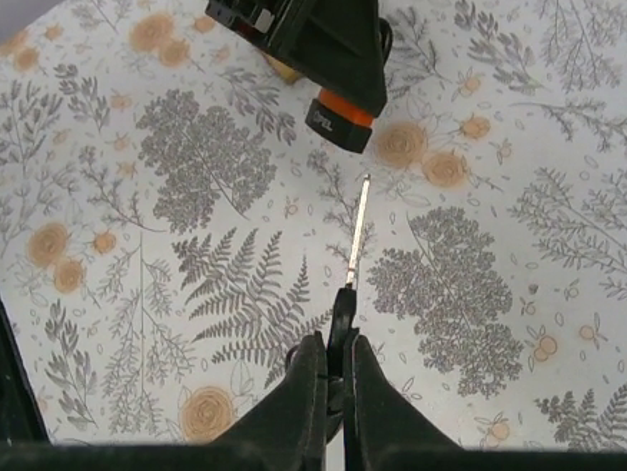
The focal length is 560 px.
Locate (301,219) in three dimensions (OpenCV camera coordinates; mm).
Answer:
(-9, -11, 419)

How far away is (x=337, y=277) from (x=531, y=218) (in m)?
0.137

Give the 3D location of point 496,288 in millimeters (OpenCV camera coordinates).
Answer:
(118, 34, 356)

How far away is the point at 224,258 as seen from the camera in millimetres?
426

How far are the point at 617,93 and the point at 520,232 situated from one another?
0.123 metres

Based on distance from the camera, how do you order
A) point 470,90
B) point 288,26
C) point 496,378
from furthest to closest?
point 470,90, point 496,378, point 288,26

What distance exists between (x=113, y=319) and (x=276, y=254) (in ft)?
0.450

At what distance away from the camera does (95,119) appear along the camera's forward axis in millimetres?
525

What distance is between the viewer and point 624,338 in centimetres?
32.0

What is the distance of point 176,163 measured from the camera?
47.6 cm

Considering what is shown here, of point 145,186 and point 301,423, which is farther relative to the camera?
point 145,186

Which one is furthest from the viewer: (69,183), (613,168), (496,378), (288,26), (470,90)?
(69,183)

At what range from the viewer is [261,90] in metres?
0.480

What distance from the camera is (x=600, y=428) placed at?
305 millimetres

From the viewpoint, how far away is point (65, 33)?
23.08 inches

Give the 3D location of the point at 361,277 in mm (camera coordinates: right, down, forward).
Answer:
(33, 29, 387)

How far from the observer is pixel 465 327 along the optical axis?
1.153 ft

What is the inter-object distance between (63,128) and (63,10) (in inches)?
5.93

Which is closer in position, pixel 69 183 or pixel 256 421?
pixel 256 421

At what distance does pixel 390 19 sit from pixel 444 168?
0.149m

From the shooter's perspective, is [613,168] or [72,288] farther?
[72,288]

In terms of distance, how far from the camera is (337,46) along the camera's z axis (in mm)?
283

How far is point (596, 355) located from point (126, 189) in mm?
377
